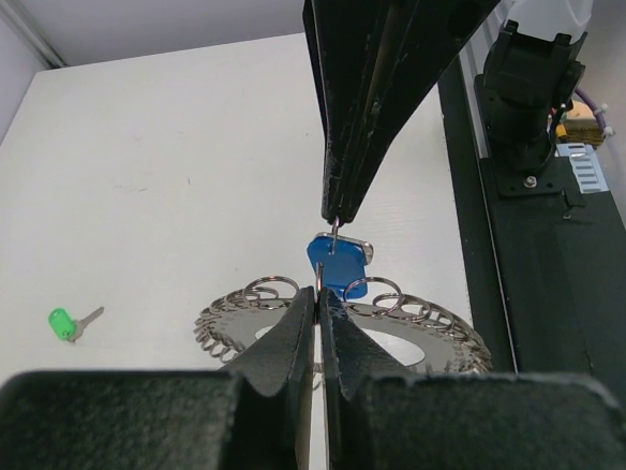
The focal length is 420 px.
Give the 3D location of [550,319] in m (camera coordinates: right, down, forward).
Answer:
(0.234, 0.083, 0.404)

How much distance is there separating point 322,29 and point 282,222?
41.7cm

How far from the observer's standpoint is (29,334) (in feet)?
1.671

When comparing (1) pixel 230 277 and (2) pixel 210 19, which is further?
(2) pixel 210 19

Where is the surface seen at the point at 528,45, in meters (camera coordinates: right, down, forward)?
(0.203, -0.178, 0.394)

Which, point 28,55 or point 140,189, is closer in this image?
point 140,189

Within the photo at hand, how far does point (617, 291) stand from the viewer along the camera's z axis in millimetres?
403

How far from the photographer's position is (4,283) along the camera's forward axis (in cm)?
55.4

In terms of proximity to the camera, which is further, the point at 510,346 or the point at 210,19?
the point at 210,19

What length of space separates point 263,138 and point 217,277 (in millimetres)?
213

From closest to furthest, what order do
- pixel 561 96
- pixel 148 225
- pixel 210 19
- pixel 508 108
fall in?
pixel 561 96 < pixel 508 108 < pixel 148 225 < pixel 210 19

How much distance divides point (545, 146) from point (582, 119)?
0.252 feet

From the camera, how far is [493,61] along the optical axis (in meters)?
0.419

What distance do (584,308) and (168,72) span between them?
68.6 centimetres

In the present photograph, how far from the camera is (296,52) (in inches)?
26.58

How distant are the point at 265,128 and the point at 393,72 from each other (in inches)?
20.16

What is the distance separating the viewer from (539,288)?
1.380 feet

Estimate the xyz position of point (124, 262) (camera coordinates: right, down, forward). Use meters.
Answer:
(-0.239, 0.035, 0.536)

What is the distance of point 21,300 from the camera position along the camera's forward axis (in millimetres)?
536

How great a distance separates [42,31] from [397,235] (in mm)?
753

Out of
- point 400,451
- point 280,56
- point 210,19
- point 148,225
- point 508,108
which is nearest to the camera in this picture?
point 400,451

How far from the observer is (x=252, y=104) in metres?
0.633

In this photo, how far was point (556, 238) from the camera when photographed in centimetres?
44.2
